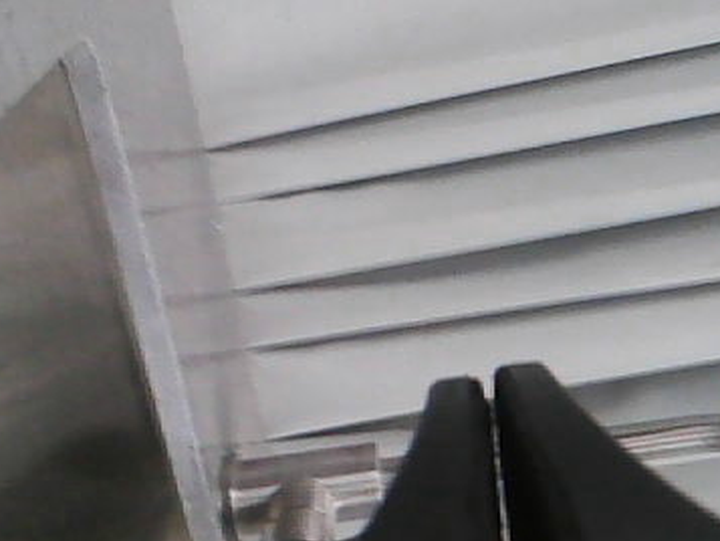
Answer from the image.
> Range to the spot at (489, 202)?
64.7 cm.
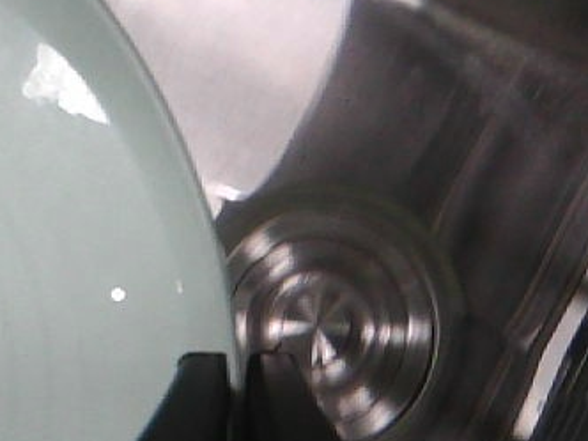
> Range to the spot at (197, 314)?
13.7 cm.
